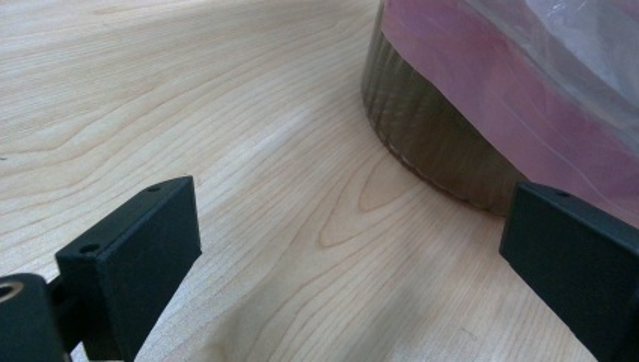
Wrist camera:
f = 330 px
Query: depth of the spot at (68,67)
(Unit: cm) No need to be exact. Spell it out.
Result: eighteen centimetres
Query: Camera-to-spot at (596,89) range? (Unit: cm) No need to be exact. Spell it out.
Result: eight centimetres
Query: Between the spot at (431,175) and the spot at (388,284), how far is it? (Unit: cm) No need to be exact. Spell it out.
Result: six centimetres
